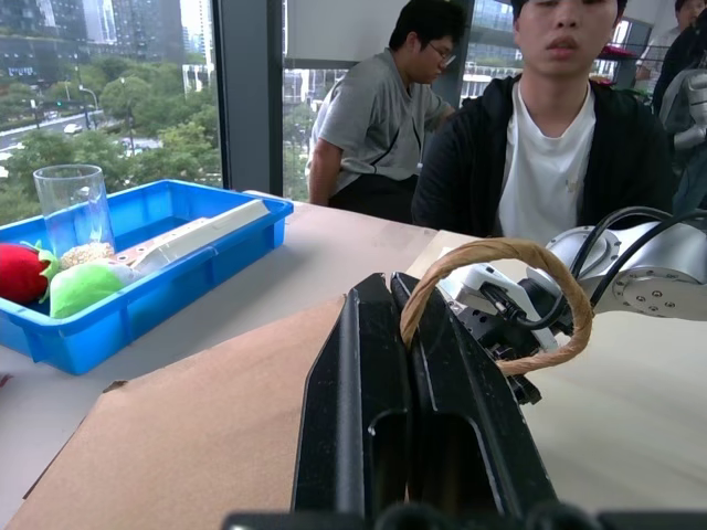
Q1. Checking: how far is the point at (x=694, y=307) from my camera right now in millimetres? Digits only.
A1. 269

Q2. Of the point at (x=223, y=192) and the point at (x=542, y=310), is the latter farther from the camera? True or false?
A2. false

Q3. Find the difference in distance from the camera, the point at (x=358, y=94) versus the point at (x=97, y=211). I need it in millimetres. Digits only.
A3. 556

